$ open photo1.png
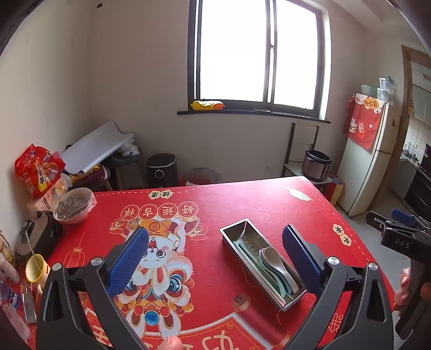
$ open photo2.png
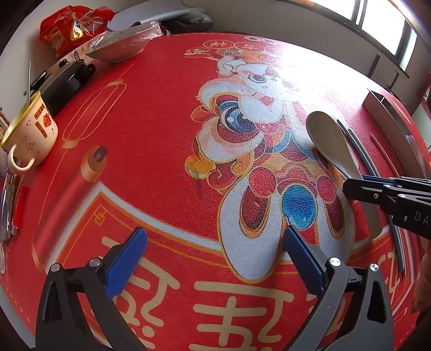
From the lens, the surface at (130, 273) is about 79 mm away.
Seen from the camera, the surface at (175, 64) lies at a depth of 237 mm.
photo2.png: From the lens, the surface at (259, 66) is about 231 mm away.
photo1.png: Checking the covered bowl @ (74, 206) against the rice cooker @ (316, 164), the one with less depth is the covered bowl.
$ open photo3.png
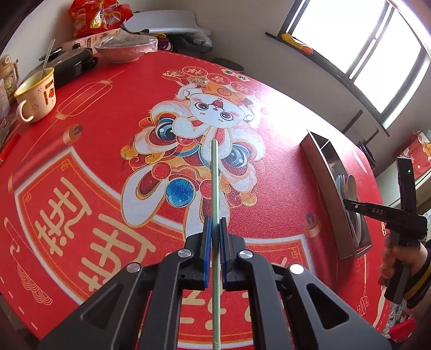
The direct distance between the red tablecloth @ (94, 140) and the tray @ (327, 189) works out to 401 mm.
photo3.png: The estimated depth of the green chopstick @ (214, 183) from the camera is 146 mm.
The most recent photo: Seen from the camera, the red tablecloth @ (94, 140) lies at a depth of 193 mm.
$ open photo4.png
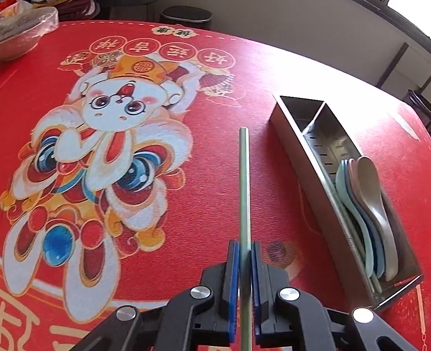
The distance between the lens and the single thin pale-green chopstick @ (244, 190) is 144 mm.
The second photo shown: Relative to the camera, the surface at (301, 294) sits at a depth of 89 mm.
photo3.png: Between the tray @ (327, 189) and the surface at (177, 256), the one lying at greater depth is the tray @ (327, 189).
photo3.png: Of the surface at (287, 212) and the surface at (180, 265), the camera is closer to the surface at (180, 265).
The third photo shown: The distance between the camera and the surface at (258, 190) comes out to 231 mm.
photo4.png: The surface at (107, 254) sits 185 mm from the camera.
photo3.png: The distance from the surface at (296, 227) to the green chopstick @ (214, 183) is 155 mm.
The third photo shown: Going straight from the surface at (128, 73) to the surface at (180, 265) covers 438 mm.
